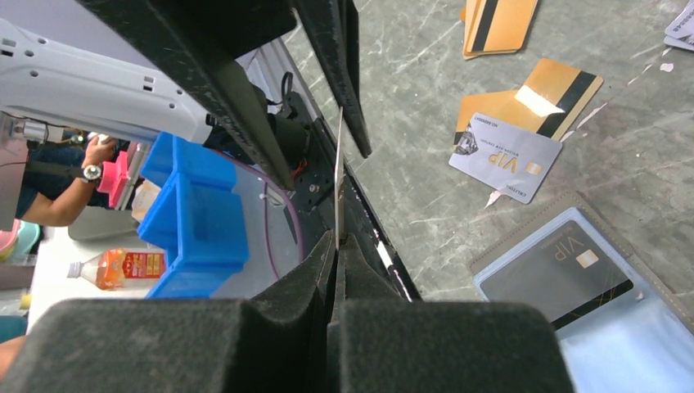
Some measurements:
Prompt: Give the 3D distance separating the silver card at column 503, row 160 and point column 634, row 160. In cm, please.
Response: 9.0

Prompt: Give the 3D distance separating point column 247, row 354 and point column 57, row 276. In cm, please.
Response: 297.7

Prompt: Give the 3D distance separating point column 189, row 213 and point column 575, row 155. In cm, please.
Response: 50.1

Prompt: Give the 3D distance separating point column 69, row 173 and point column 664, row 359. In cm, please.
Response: 159.9

